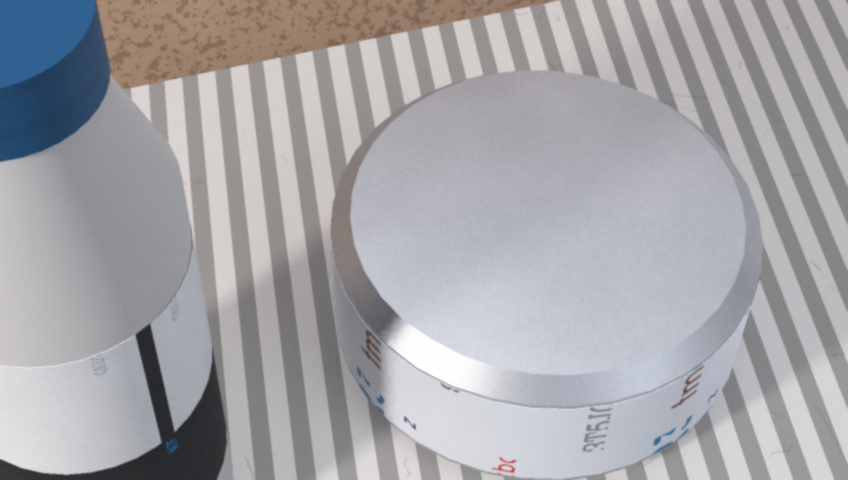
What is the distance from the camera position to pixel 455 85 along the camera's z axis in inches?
12.27

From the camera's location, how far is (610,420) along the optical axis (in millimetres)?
273

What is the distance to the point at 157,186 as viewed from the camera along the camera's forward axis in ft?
0.71

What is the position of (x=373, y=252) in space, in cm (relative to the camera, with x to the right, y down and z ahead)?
(-1.0, 0.2, 28.4)

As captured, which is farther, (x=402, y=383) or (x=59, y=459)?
(x=402, y=383)

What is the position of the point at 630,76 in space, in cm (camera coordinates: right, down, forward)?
(5.0, -4.0, 36.3)

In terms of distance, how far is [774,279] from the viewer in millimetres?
325

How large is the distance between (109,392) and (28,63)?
62 mm

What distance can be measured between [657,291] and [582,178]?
30 millimetres

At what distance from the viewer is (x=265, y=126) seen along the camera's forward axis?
0.35m

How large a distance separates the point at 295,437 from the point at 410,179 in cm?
5.7

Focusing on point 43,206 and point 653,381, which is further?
point 653,381

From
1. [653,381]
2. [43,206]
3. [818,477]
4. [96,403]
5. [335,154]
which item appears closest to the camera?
[43,206]

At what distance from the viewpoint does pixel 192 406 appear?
0.824ft

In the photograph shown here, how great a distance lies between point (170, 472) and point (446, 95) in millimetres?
101

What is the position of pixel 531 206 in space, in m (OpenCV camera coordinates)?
(0.021, -0.007, 0.291)

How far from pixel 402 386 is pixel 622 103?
7.7 cm

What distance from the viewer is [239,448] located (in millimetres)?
297

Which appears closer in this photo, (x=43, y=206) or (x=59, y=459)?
(x=43, y=206)

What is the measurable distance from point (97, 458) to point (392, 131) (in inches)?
3.79

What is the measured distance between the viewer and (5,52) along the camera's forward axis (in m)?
0.19

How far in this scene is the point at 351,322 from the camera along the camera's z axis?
288 millimetres

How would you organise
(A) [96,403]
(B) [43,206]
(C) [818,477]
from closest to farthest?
(B) [43,206] < (A) [96,403] < (C) [818,477]
